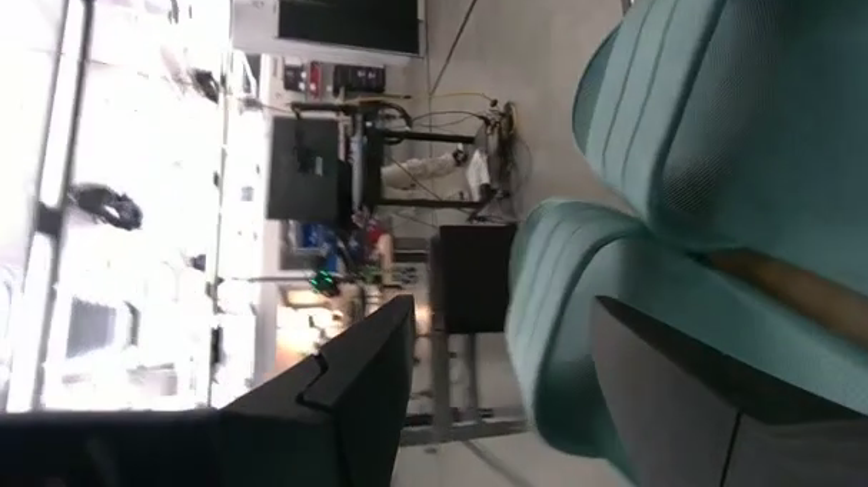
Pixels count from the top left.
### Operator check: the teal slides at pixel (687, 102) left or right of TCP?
right

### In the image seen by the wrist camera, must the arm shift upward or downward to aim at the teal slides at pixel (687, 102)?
up

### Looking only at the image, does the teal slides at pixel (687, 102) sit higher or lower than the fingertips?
higher

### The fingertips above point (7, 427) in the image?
yes

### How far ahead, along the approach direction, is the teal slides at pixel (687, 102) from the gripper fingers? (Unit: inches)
2.2 in

